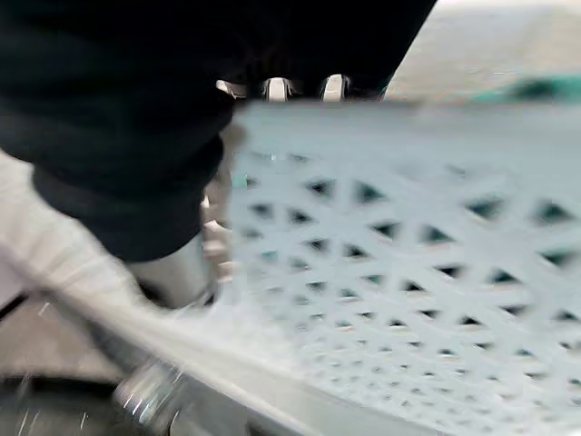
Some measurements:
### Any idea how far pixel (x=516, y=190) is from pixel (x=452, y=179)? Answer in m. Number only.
0.018

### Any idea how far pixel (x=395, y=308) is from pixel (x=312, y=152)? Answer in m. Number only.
0.067

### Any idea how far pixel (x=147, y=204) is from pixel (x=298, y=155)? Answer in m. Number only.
0.046

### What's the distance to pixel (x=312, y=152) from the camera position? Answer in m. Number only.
0.088

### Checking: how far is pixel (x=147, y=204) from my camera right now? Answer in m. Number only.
0.068

